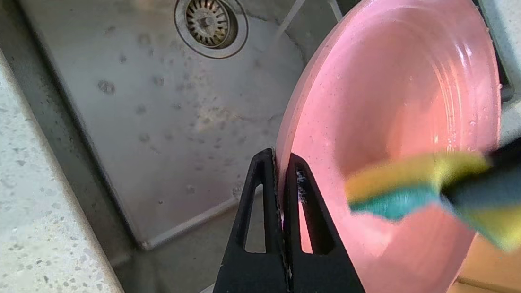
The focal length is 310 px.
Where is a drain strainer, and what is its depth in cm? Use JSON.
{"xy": [212, 24], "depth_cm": 45.0}
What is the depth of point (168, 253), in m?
0.38
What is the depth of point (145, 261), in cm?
36.4
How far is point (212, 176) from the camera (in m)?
0.43
